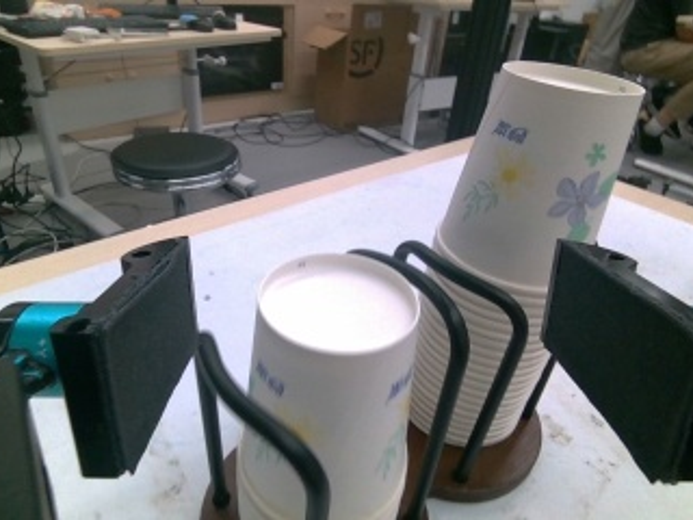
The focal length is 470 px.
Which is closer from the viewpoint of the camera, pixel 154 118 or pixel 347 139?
pixel 154 118

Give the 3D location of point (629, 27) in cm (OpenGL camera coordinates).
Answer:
(158.4, 130.9, -268.7)

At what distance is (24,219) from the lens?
1.60 metres

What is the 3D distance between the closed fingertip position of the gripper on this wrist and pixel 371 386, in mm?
41

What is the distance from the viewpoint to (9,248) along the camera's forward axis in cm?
143.0

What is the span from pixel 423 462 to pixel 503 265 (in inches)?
3.52

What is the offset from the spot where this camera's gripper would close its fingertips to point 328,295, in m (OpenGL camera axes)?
(-0.011, -0.005, -0.046)

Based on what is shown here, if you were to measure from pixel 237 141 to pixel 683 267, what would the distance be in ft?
7.46

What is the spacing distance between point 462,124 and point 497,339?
139.9cm

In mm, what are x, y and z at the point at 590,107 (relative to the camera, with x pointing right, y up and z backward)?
(86, 54, -169)

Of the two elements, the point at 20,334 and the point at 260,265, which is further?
the point at 260,265

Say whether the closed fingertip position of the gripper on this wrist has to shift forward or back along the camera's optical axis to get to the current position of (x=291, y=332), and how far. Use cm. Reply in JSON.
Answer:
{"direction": "forward", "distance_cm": 2.5}

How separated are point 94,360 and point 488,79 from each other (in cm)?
154.7

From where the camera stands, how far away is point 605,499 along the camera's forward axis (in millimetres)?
256

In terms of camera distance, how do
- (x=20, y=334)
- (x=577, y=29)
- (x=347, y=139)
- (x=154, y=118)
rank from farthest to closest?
(x=577, y=29), (x=347, y=139), (x=154, y=118), (x=20, y=334)

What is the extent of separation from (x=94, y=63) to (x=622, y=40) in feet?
9.28

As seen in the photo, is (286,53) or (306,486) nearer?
(306,486)

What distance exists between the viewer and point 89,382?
2.62 inches

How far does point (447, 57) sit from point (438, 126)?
381 mm

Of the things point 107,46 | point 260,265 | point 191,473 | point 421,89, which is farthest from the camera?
point 421,89

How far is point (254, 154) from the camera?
7.629 feet

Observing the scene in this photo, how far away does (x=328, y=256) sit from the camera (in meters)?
0.17

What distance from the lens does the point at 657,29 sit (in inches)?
101.36

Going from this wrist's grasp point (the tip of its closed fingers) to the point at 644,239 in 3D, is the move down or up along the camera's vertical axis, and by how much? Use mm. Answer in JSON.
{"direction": "up", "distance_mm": 30}

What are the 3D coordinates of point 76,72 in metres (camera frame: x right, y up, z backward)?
(-0.942, 0.654, -1.592)

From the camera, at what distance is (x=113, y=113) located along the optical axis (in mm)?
1728

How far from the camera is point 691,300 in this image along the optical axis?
16.72 inches
